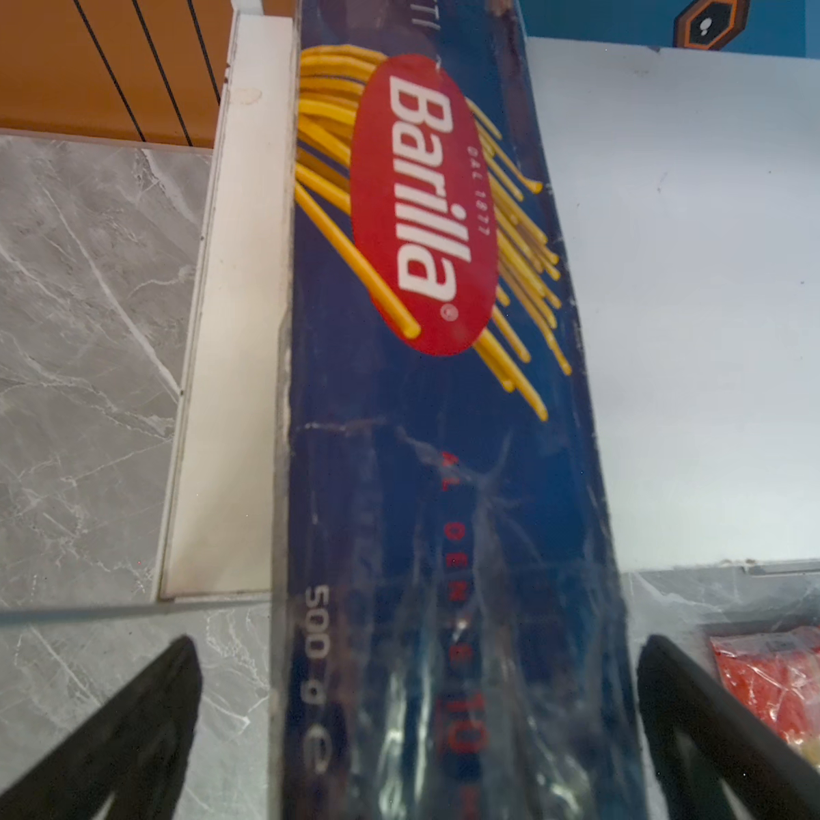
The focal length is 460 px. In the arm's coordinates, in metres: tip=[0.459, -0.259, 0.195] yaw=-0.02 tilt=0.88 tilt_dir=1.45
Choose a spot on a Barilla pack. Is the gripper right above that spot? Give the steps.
Barilla pack: at (458, 690)
Spot straight below the gripper: (417, 668)
Gap right in the image: about 0.002 m
Gap up in the image: about 0.000 m
Image right, in the arm's axes = (cos(yaw), sin(yaw)) = (cos(-0.02), sin(-0.02)) = (1.000, -0.020)
Image up, in the arm's axes = (-sin(yaw), cos(yaw)) = (0.020, 1.000)
Move = gap right * image right + gap up * image up = 0.002 * (1.000, -0.020) + 0.000 * (0.020, 1.000) = (0.002, 0.000) m
Target = tip + move = (0.459, -0.259) + (0.002, 0.000) = (0.461, -0.259) m
Length of the move = sqrt(0.002^2 + 0.000^2) = 0.002 m
Lined up (within 0.02 m)? 0.002 < 0.02, so yes
